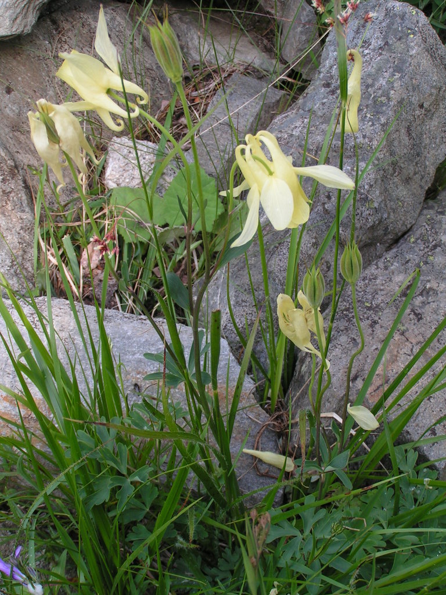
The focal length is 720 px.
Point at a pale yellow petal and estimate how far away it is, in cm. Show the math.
Position in the image: (353, 93)
Edge pixels: (351, 131), (355, 50)
Size in pixels = √((355 − 351)² + (131 − 50)²) = 81 px
Physical size ≈ 4.6 cm
Depth = focal length × physical size ÷ size in pixels = 720 × 4.6 ÷ 81 = 40.9 cm
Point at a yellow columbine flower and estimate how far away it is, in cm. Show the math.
Position in the image: (277, 185)
Edge pixels: (222, 192), (352, 187)
Size in pixels = √((352 − 222)² + (192 − 187)²) = 130 px
Physical size ≈ 6.7 cm
Depth = focal length × physical size ÷ size in pixels = 720 × 6.7 ÷ 130 = 37.1 cm
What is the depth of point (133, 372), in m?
0.585
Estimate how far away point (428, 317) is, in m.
0.576
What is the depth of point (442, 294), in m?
0.585
